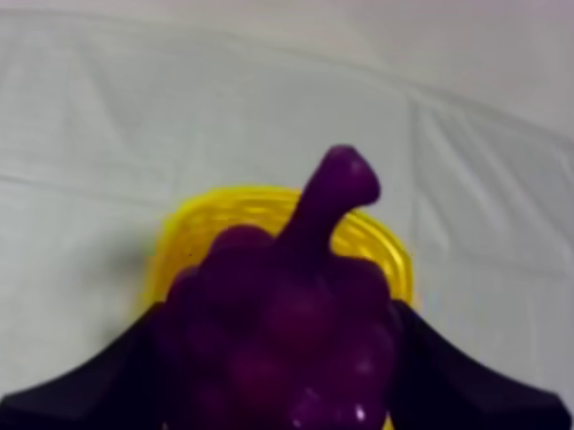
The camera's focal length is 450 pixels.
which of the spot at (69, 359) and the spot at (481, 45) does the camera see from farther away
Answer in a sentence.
The spot at (481, 45) is deeper.

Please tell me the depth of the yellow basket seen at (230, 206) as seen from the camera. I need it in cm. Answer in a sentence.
It's roughly 28.2 centimetres from the lens.

